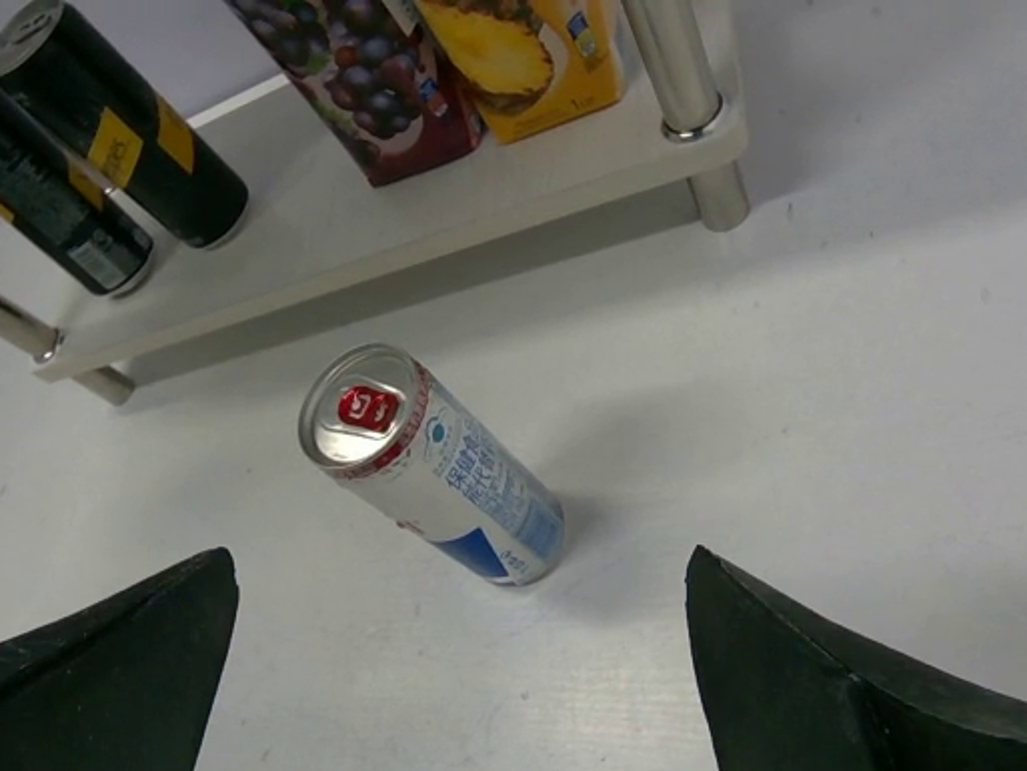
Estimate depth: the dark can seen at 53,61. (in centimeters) ~39.0 centimeters
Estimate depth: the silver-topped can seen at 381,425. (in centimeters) ~26.9 centimeters
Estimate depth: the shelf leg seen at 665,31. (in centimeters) ~31.0 centimeters
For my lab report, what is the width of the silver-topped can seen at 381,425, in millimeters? ~49 millimeters
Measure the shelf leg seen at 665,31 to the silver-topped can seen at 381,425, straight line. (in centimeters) ~19.7 centimeters
